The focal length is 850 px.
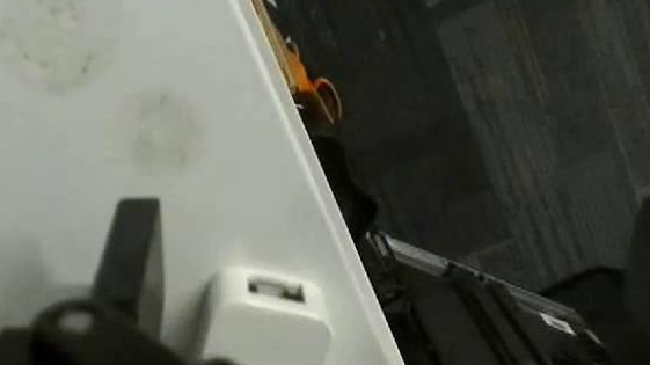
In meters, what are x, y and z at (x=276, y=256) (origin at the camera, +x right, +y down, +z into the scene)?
(-0.011, 0.016, 0.186)

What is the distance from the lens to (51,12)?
164mm

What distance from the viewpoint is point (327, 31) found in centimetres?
158.6

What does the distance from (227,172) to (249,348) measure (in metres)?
0.04

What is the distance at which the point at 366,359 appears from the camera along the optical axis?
0.20 metres

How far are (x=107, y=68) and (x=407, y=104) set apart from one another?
1.50 metres

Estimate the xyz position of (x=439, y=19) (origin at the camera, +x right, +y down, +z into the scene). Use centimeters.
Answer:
(21.2, -30.5, 160.8)

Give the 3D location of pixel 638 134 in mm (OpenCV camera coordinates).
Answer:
(625, -95, 1750)

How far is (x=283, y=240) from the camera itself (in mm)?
185

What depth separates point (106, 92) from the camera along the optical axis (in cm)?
17.0

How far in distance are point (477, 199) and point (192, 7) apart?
5.282 ft

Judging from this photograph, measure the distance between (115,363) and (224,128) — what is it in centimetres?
8.1

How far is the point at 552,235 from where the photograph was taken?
179.3cm

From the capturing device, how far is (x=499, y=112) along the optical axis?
1.69m

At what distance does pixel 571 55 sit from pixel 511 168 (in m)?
0.25

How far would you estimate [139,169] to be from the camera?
0.18 metres

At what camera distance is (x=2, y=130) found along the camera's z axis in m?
0.17

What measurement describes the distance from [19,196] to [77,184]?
13 millimetres
